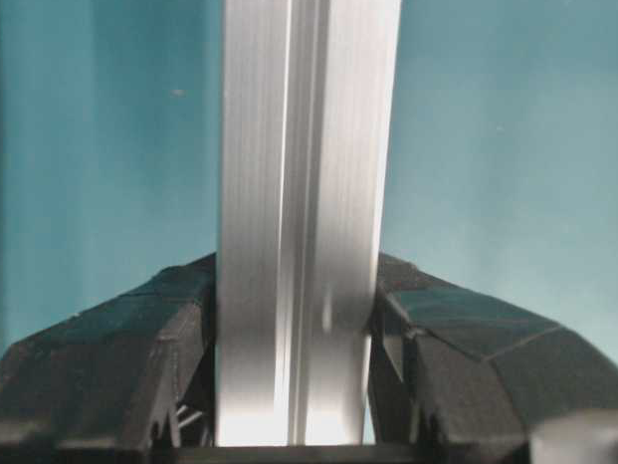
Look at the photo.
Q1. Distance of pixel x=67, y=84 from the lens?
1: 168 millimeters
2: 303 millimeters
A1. 2

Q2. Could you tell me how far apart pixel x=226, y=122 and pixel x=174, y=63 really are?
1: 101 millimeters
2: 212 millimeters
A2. 2

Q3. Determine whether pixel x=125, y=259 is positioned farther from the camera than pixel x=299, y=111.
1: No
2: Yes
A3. 2

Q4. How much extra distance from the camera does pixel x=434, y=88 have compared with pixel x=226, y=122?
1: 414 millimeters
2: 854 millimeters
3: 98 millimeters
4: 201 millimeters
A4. 4

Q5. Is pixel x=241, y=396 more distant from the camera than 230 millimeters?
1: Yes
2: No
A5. 2

